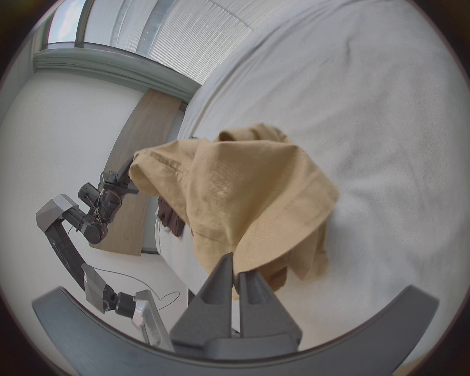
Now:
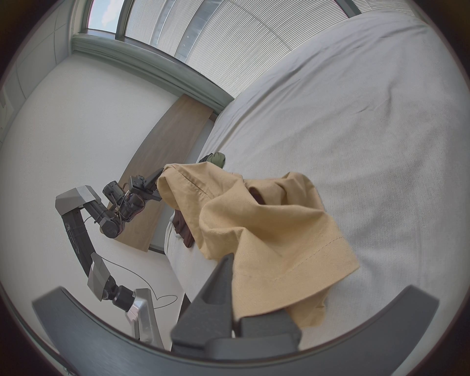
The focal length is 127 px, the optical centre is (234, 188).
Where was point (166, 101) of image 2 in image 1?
[133, 99]
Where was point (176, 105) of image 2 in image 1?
[143, 101]
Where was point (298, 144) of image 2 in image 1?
[267, 106]
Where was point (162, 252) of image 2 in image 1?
[156, 253]
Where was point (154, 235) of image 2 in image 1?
[144, 237]
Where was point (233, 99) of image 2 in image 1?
[200, 86]
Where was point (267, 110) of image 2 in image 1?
[234, 85]
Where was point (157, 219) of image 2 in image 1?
[144, 220]
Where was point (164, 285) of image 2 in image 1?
[166, 286]
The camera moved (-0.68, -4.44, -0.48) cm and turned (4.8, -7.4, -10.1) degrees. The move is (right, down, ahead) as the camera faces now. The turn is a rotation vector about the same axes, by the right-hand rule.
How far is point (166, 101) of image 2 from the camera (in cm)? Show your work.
Match in image 1: (133, 99)
Lens distortion: too large to triangulate
Estimated depth ≈ 110.1 cm
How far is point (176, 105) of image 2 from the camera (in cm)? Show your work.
Match in image 1: (143, 101)
Lens distortion: too large to triangulate
Estimated depth ≈ 107.4 cm
